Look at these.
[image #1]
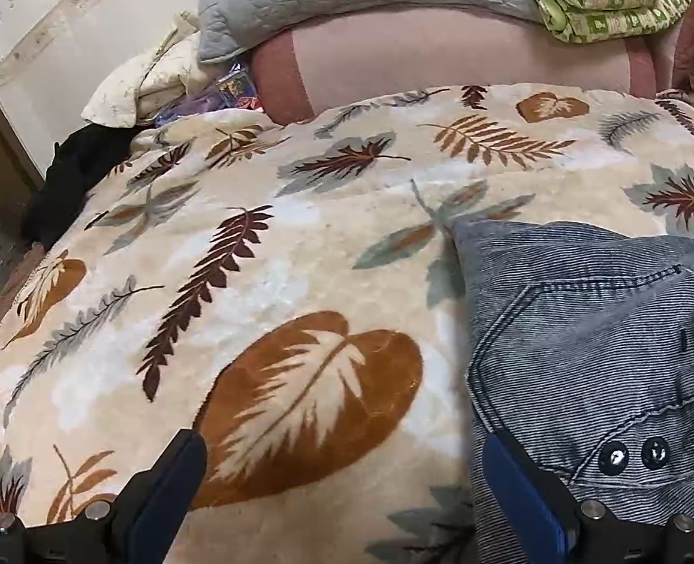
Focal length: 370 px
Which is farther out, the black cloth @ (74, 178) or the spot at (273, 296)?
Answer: The black cloth @ (74, 178) sits farther back.
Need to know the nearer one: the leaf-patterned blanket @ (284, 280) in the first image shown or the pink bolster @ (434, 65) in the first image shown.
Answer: The nearer one is the leaf-patterned blanket.
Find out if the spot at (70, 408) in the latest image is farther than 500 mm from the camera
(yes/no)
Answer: No
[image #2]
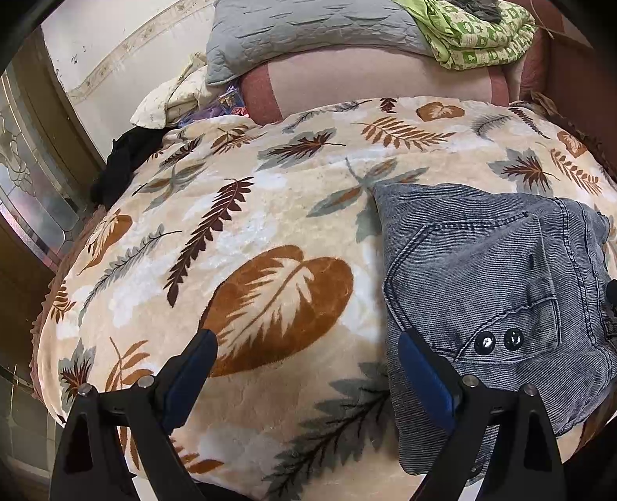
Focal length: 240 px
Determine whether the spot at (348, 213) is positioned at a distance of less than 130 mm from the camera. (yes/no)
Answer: No
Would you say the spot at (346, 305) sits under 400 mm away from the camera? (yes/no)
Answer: Yes
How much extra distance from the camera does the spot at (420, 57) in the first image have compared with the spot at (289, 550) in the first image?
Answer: Roughly 399 mm farther from the camera.
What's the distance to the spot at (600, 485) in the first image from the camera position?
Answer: 102 mm, roughly.
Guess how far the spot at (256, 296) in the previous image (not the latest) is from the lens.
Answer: It's roughly 273 mm from the lens.
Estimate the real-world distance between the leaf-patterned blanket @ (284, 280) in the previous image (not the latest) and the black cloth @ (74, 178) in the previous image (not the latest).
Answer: About 600 mm.
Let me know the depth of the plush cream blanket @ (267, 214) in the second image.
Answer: Estimated at 282 mm.
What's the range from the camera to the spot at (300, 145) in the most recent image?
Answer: The depth is 394 mm.
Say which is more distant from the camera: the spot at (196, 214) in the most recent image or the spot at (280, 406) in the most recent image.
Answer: The spot at (196, 214) in the most recent image, I'd say.
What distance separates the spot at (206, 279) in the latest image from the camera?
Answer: It's roughly 228 mm from the lens.
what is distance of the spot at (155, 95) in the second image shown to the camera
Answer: 520 mm.
